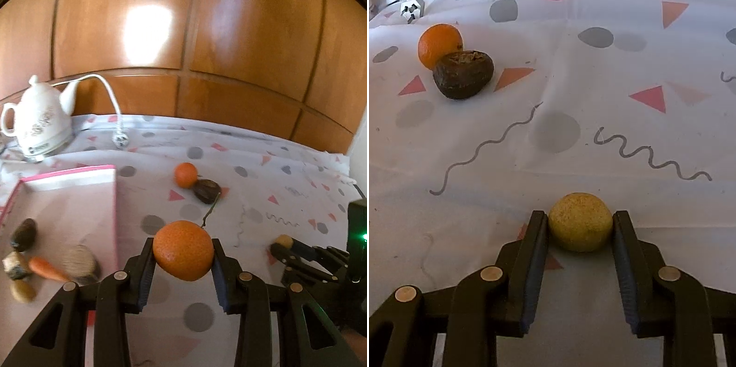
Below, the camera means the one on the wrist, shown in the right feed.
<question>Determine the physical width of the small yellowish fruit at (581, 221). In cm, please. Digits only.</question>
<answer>2.5</answer>
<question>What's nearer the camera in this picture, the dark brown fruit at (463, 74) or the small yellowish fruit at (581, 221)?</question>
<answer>small yellowish fruit</answer>
